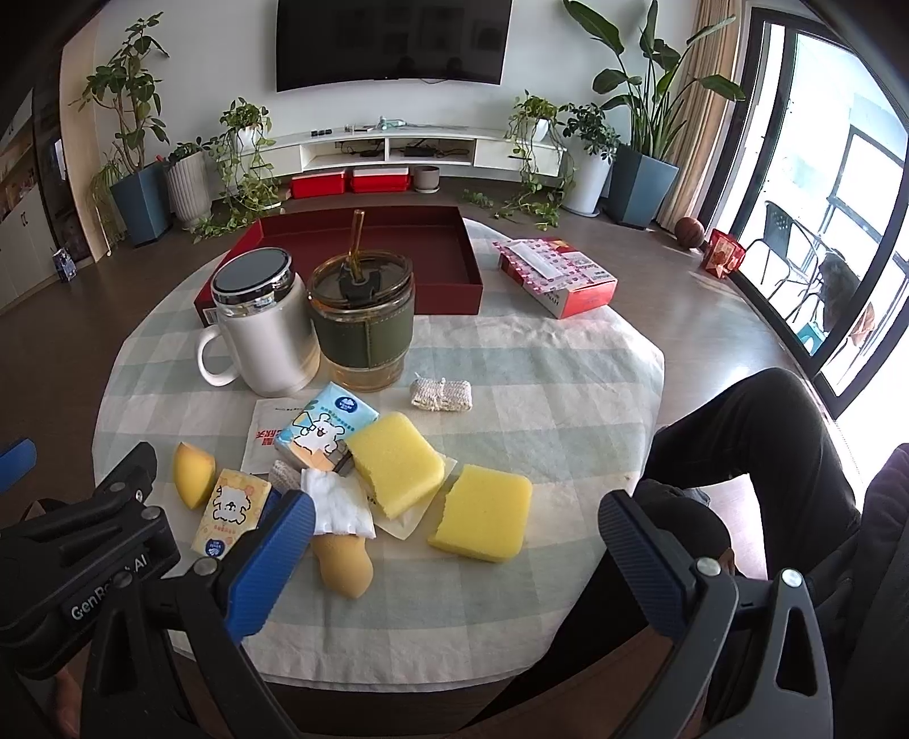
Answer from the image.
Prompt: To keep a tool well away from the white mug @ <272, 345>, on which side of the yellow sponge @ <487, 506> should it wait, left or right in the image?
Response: right

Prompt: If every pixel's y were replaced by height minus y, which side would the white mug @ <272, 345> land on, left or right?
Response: left

